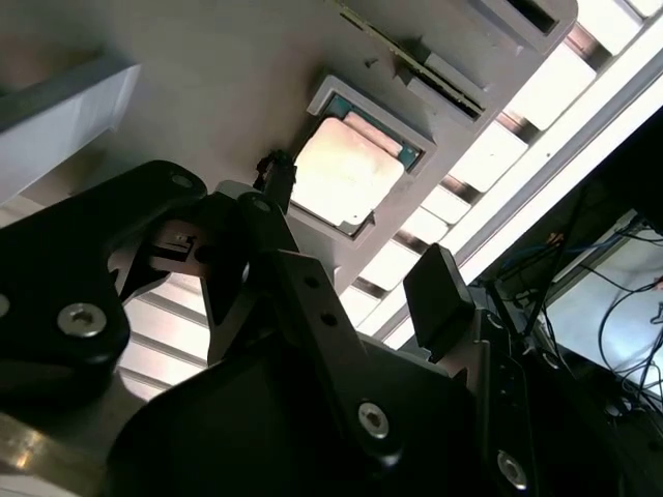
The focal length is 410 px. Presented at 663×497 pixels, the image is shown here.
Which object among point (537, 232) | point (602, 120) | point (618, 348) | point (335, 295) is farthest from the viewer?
point (618, 348)

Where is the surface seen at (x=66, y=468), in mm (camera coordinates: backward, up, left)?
(-54, -30, 35)

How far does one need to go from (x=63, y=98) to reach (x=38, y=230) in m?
0.076

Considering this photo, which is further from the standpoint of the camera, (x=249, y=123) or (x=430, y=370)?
(x=249, y=123)

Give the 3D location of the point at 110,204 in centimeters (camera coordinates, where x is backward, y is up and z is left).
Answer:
(-8.8, 0.9, 4.7)

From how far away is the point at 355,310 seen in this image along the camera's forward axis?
0.260 metres

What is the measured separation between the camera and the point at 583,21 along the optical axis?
0.549 feet

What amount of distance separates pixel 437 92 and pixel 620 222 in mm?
980

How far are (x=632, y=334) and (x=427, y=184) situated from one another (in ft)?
4.790

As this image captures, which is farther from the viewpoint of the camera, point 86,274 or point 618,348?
point 618,348

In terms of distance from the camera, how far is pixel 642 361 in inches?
54.30

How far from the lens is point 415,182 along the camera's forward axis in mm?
201

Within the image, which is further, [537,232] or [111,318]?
[537,232]

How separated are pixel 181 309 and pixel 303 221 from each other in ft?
0.376

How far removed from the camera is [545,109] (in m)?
0.188

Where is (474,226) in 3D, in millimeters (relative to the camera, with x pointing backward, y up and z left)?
(-225, 11, -79)

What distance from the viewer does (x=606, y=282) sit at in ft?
3.806

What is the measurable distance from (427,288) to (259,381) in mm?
92

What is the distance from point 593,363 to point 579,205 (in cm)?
69.0

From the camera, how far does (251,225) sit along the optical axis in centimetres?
10.5

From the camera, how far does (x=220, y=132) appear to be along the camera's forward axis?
18.7 cm

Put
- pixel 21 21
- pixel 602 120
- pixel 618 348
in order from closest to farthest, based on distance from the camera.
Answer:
pixel 21 21 < pixel 602 120 < pixel 618 348

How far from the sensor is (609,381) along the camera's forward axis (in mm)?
1529
